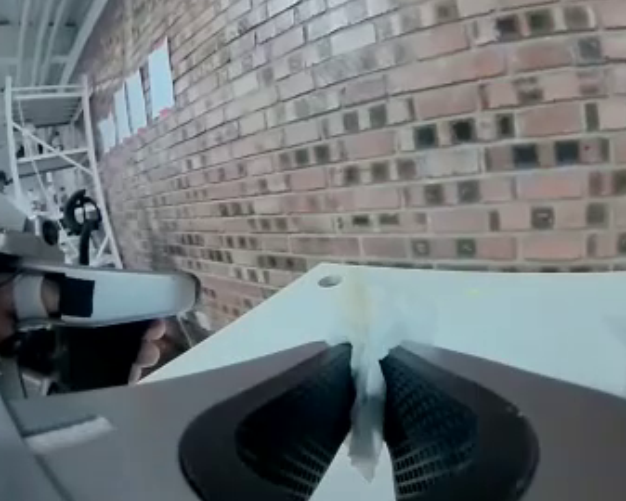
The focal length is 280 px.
Taking depth into account, what's the distance between the surface at 513,305 and the surface at 298,39? Use a full sentence.
The actual distance between the surface at 513,305 and the surface at 298,39 is close to 29.4 in.
Taking depth into account, what's the distance between the surface at 450,158 and the surface at 143,206? Use a full sentence.
The actual distance between the surface at 450,158 and the surface at 143,206 is close to 61.1 in.
Taking depth into account, what's the distance between the surface at 155,26 and the surface at 212,234? Use a full sentence.
The actual distance between the surface at 155,26 and the surface at 212,234 is close to 38.1 in.
Estimate the distance between the camera and the surface at 450,158. Use a full sentence.
The surface at 450,158 has a depth from the camera of 18.8 in.
Where along the depth axis is the surface at 298,39, counting from the camera? Use a full sentence.
Seen from the camera, the surface at 298,39 lies at a depth of 22.8 in.
